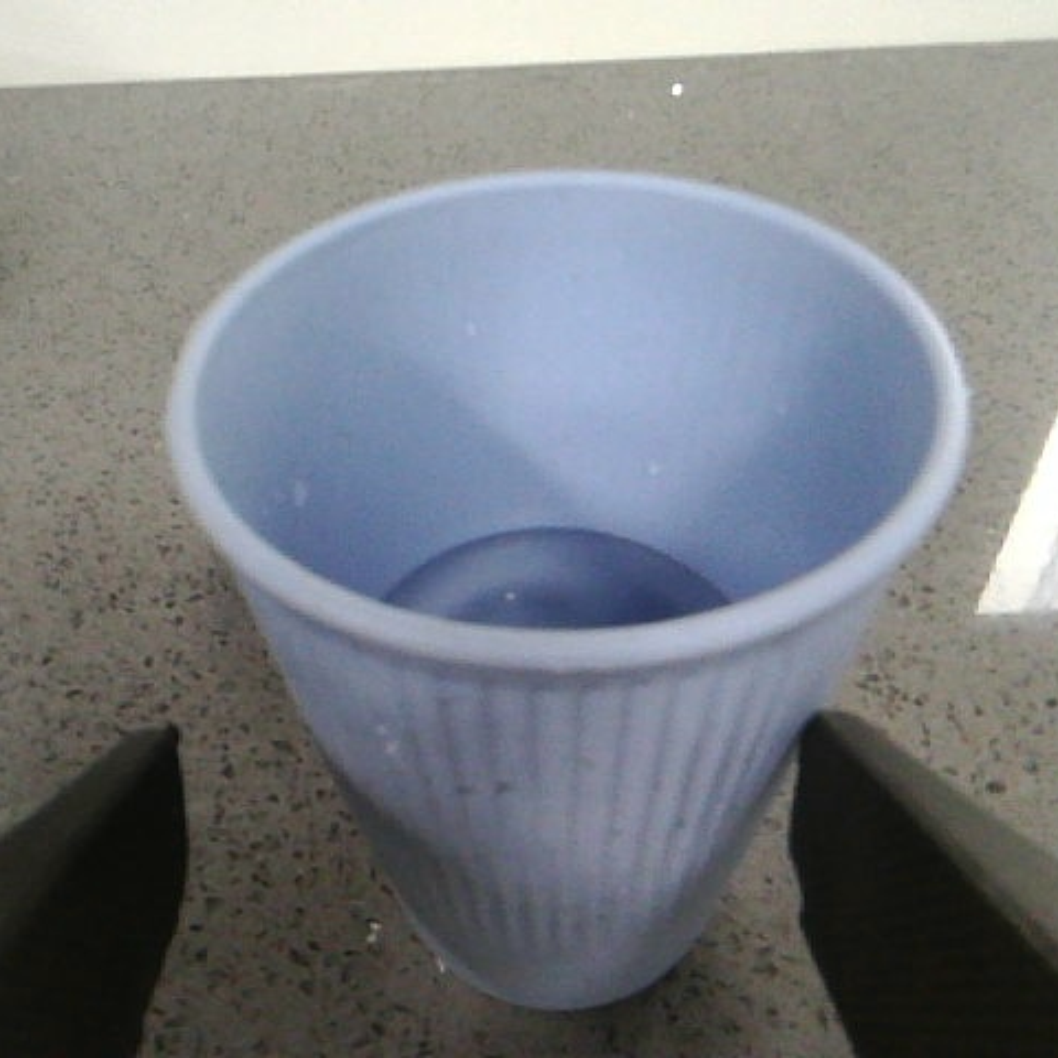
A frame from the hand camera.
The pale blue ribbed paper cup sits 5.6 inches from the camera.
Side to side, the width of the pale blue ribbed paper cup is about 2.9 inches.
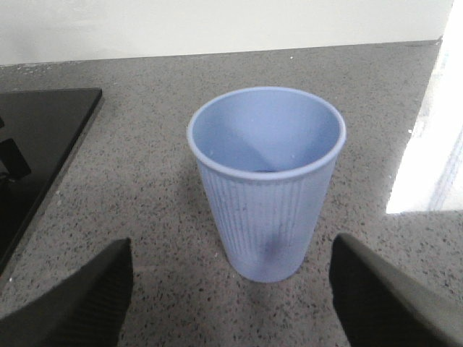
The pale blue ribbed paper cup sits 9.3 inches from the camera.
